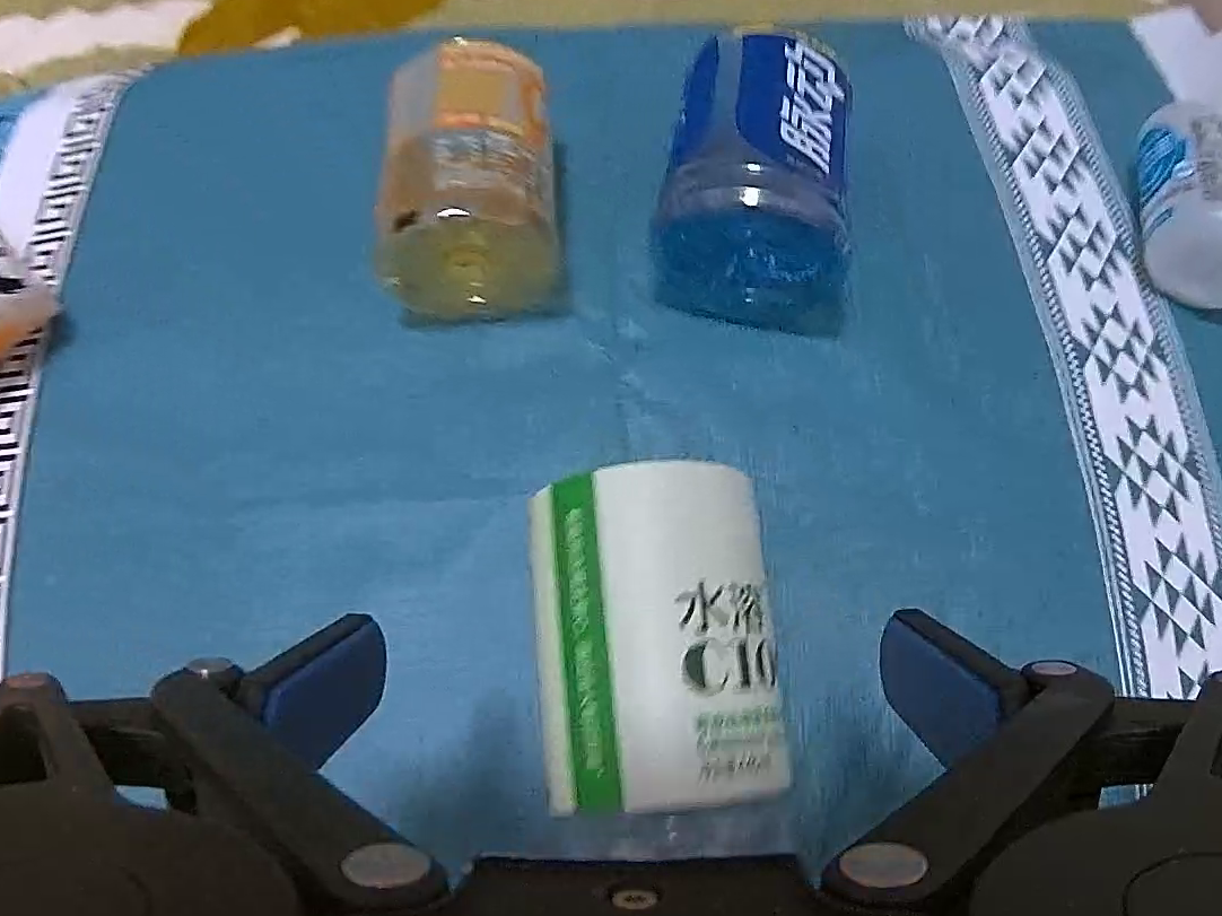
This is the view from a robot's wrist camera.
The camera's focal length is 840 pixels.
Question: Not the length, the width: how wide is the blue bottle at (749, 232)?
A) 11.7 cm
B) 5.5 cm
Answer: B

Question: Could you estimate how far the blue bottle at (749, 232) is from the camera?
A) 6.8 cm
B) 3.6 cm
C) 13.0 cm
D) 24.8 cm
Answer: D

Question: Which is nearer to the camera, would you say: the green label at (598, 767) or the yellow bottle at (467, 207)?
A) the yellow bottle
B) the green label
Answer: B

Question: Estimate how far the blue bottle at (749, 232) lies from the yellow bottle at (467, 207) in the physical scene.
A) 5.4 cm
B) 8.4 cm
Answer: B

